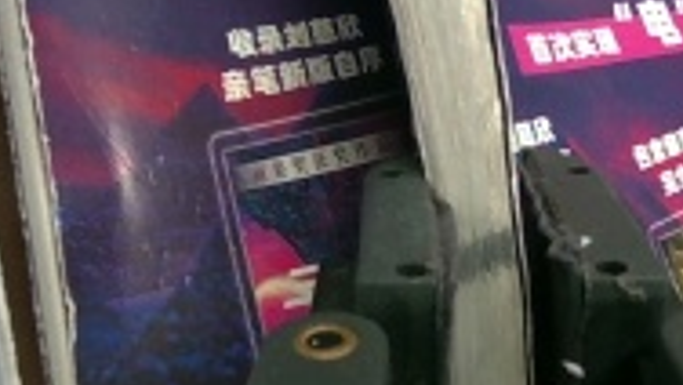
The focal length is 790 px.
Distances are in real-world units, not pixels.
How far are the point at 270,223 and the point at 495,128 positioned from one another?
39 mm

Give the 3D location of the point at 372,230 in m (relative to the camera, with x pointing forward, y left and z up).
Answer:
(0.085, -0.004, -0.004)

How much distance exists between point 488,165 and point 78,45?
2.27 inches

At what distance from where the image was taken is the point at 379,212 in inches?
3.51

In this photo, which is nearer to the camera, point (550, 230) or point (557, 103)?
point (550, 230)

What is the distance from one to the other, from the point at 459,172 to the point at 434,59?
0.55 inches

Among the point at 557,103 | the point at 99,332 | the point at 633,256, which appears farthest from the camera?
the point at 557,103

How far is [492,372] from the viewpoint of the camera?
0.089m

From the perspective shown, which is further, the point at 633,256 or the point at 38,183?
the point at 38,183

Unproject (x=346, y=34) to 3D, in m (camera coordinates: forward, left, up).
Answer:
(0.135, -0.001, 0.027)

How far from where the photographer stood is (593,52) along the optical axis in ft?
0.514

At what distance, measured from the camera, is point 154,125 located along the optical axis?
4.39 inches

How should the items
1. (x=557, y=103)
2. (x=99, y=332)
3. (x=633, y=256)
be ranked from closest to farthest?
(x=633, y=256) < (x=99, y=332) < (x=557, y=103)

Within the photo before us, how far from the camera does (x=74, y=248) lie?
0.100 meters

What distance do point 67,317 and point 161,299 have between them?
0.012 meters

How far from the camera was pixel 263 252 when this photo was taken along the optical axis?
11.5 centimetres

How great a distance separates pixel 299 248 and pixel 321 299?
0.112ft

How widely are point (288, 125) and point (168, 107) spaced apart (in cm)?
1.9

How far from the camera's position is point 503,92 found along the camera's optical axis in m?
0.096

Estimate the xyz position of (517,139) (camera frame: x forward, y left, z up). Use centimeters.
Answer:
(12.6, -2.9, 0.9)

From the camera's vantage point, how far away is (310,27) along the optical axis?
0.432 ft

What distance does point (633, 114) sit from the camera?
157mm

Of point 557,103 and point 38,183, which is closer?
point 38,183
